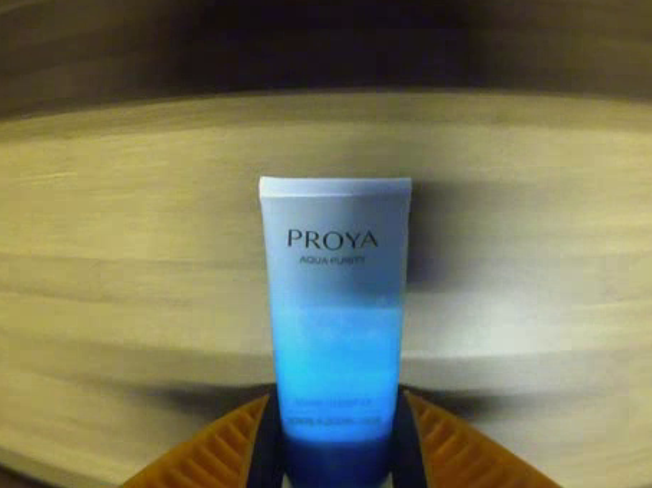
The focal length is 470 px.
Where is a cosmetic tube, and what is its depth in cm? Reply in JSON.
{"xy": [335, 316], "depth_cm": 10.5}
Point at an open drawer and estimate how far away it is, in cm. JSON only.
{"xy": [632, 289], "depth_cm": 12.6}
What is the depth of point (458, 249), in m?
0.13
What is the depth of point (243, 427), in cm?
11.3
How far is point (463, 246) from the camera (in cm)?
13.1
